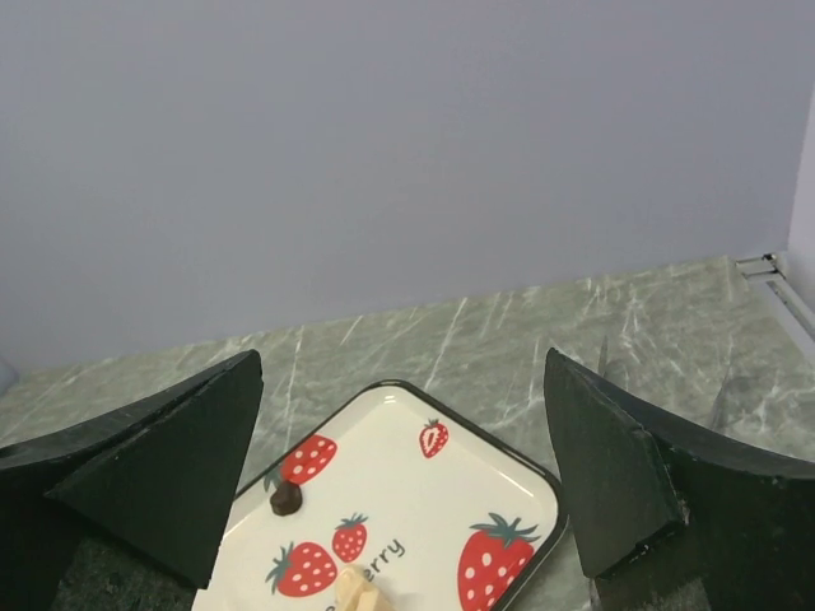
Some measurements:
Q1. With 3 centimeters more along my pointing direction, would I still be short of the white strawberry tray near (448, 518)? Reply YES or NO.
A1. YES

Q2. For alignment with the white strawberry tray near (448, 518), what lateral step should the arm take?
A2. right by 3 centimeters

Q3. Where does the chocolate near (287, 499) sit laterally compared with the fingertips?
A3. left by 12 centimeters

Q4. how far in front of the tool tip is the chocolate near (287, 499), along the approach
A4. 8 centimeters

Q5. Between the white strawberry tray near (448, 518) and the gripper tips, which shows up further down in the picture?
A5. the white strawberry tray near (448, 518)

